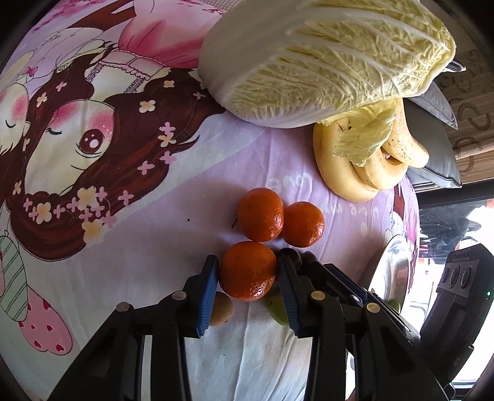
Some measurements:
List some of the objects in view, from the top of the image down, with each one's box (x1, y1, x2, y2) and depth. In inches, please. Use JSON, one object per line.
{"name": "yellow banana bunch", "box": [313, 98, 429, 203], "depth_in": 6.5}
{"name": "brown round fruit", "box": [237, 188, 283, 242], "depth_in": 4.7}
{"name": "brown round fruit", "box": [281, 201, 324, 248], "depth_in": 5.4}
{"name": "silver metal plate", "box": [366, 235, 410, 307], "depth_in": 10.5}
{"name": "brown round fruit", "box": [218, 241, 276, 301], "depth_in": 4.3}
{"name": "green fruit", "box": [262, 289, 288, 326], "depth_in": 5.4}
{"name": "brown round fruit", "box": [209, 291, 234, 327], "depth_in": 4.4}

